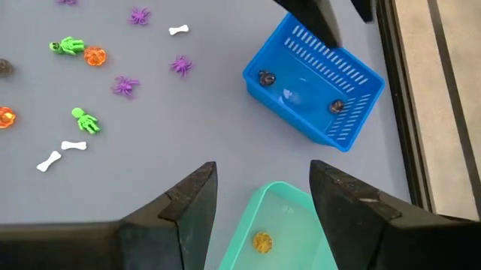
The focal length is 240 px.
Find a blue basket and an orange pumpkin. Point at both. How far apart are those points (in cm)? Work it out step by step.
Blue basket: pixel (323, 76), depth ≈ 35.0 cm
Orange pumpkin: pixel (94, 52), depth ≈ 29.7 cm
Gap across the image ≈ 30.0 cm
Depth gap = 35.0 - 29.7 = 5.3 cm
Straight-line distance = sqrt(gap across the image^2 + depth gap^2) = sqrt(30.0^2 + 5.3^2) = 30.5 cm
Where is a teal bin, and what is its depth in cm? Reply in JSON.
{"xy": [279, 214], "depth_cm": 31.0}
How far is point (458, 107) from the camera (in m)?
1.455
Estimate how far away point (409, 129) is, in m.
0.350
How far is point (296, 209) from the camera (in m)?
0.316
